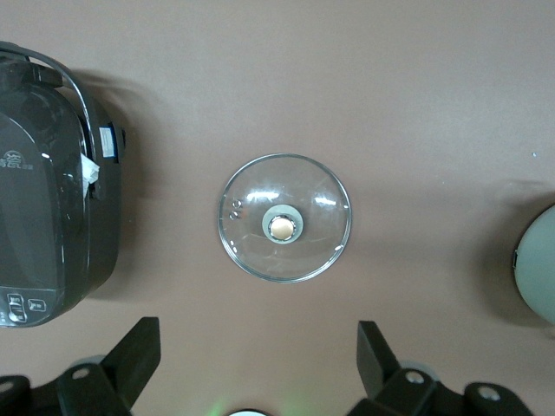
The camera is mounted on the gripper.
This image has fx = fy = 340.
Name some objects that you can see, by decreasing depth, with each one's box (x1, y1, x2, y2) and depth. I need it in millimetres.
glass pot lid: [218, 153, 352, 283], 567 mm
black kitchen appliance: [0, 42, 124, 328], 430 mm

